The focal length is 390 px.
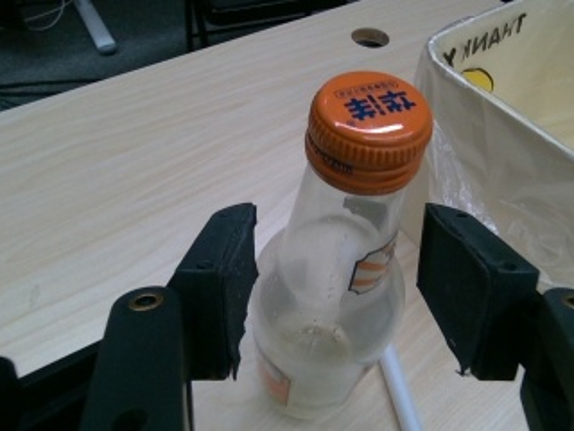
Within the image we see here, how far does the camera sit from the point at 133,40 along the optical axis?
1643 mm

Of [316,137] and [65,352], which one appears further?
[65,352]

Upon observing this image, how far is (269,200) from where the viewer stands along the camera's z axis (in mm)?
335

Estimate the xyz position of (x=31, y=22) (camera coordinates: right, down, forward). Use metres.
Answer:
(-1.086, -0.822, 1.706)

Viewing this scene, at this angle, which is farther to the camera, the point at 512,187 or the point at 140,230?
the point at 140,230

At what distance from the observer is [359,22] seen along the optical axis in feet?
1.709

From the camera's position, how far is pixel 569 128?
30.2 cm

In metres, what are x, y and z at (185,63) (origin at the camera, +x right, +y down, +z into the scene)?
(-0.116, -0.174, 0.453)

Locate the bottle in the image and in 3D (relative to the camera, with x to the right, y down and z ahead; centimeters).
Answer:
(330, 270), at (1.2, 1.4, 10.1)

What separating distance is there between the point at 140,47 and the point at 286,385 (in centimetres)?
172.7

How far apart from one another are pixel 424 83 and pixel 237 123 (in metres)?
0.214

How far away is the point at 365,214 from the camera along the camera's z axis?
3.34 inches

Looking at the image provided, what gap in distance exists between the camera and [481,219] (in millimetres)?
206

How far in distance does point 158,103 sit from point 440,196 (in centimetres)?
31.0

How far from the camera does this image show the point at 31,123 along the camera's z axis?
0.389 metres

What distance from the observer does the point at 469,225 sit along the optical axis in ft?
0.291

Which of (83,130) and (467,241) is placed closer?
(467,241)

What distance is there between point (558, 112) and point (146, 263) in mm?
348
